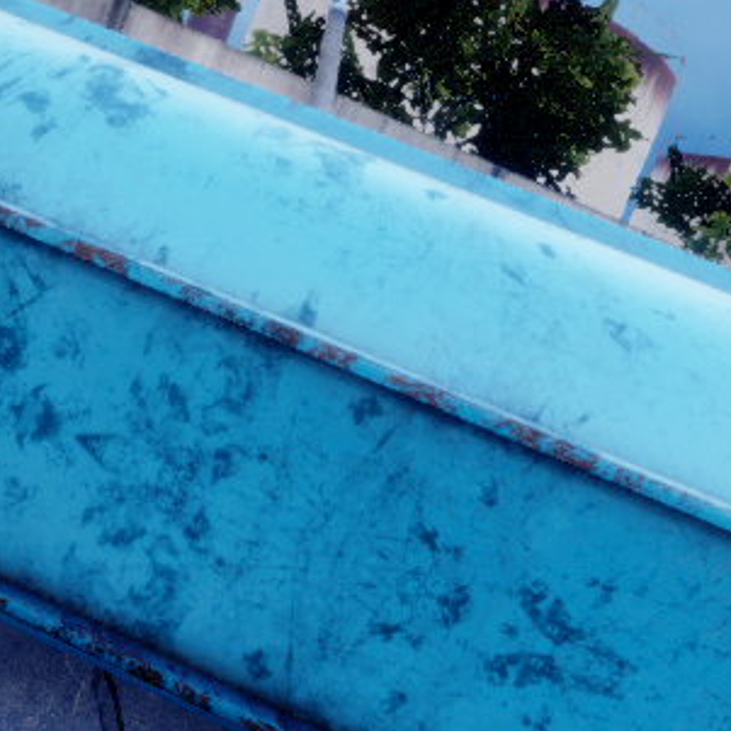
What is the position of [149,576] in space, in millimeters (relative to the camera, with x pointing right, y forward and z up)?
(-797, 2932, -738)

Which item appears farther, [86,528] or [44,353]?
[86,528]

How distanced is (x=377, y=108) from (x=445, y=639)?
589 inches

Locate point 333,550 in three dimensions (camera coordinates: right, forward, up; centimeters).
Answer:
(-13, 288, -61)

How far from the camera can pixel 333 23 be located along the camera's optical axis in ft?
32.0

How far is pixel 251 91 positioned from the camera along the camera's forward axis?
345 cm

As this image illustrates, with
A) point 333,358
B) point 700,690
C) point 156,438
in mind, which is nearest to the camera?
point 333,358

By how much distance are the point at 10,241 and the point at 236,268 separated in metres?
0.81

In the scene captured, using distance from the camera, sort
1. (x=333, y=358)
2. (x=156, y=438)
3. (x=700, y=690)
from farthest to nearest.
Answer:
(x=700, y=690)
(x=156, y=438)
(x=333, y=358)

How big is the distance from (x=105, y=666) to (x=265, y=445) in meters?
1.20

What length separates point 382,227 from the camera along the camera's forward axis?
2.91 metres

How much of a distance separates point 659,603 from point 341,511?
107 cm

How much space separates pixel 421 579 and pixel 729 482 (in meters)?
1.05

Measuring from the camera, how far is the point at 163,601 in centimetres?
296

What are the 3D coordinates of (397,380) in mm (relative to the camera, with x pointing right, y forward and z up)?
(89, 2625, -27)

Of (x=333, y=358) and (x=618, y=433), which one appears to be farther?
(x=618, y=433)

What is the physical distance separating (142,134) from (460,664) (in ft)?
7.22

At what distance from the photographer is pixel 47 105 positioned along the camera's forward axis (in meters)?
2.73

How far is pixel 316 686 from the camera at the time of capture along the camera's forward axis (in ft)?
9.95

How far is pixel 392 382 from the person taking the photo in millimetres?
2626

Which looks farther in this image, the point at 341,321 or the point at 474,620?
the point at 474,620

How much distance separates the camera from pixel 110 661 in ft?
9.64

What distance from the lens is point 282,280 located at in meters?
2.69
